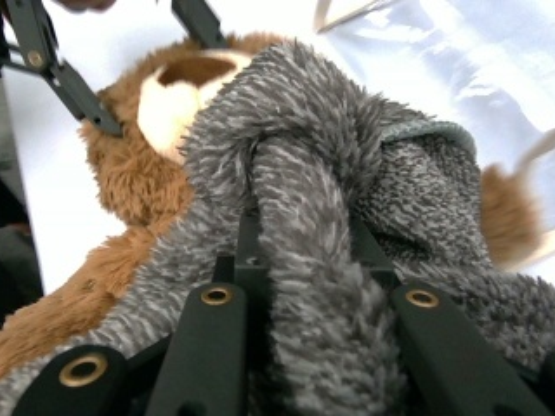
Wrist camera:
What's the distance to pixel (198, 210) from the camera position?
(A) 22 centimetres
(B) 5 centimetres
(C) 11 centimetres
(C) 11 centimetres
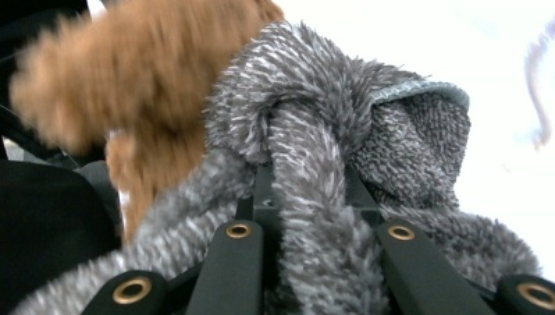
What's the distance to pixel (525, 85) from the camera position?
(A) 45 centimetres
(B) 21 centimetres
(B) 21 centimetres
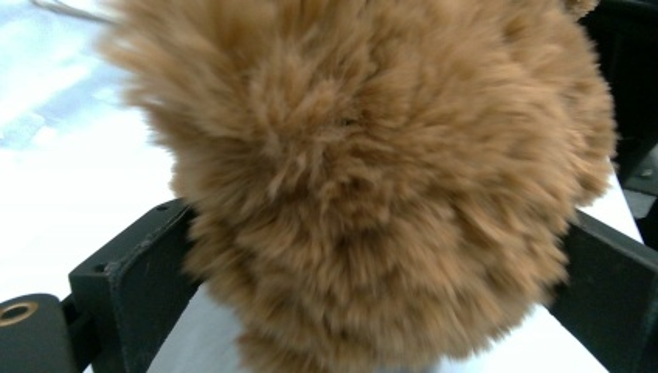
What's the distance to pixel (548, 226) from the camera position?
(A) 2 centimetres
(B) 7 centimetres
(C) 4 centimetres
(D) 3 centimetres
(B) 7 centimetres
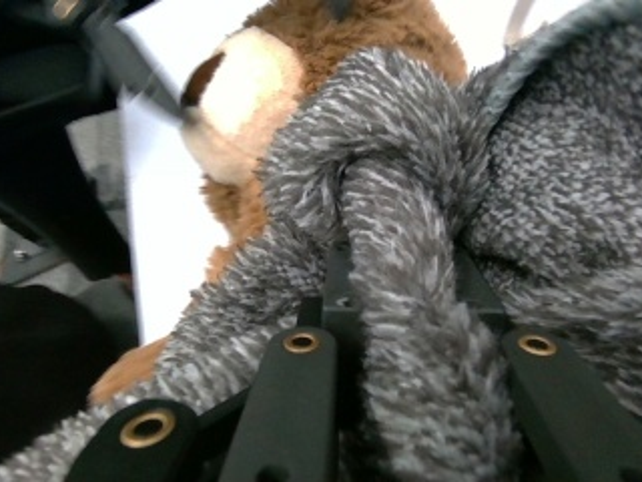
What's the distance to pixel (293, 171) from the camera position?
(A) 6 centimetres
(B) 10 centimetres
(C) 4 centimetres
(B) 10 centimetres
